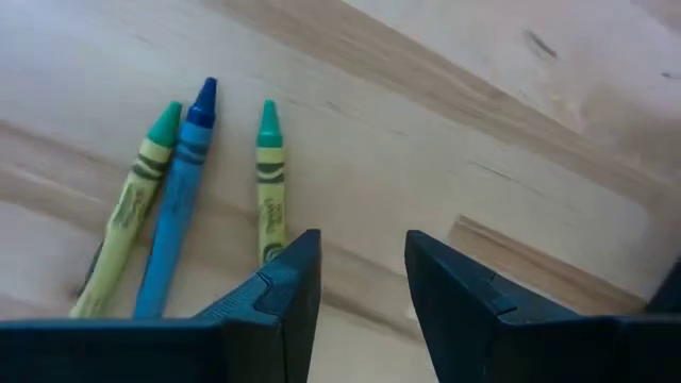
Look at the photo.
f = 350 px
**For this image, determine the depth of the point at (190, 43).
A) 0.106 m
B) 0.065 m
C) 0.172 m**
A

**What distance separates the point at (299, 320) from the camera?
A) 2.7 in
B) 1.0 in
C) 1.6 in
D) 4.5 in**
A

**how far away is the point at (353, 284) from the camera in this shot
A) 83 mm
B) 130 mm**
B

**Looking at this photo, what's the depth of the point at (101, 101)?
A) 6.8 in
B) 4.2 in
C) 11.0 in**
B

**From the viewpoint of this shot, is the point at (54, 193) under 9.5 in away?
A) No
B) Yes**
B

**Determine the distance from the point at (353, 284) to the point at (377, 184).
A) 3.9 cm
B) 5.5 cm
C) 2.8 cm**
A

